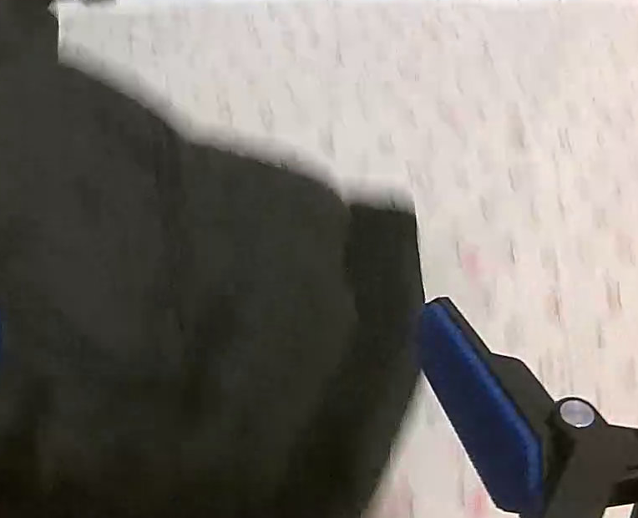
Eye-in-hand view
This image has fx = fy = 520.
Question: By what amount is the point at 233,81 deeper than the point at 448,488? Answer in a sentence.
Answer: Compared with the point at 448,488, the point at 233,81 is farther from the lens by 8.7 inches.

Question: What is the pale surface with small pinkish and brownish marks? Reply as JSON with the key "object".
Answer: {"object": "patterned cloth, possibly a sheet"}

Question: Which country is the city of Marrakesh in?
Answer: Marrakesh is in Morocco.

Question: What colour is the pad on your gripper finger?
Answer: Dark blue

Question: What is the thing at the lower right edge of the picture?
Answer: Part of your gripper

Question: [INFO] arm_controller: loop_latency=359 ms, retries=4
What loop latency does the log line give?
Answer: 359 ms

Question: Could you check if the sheet at 584,241 is closer to the camera than 9.5 inches?
Answer: No.

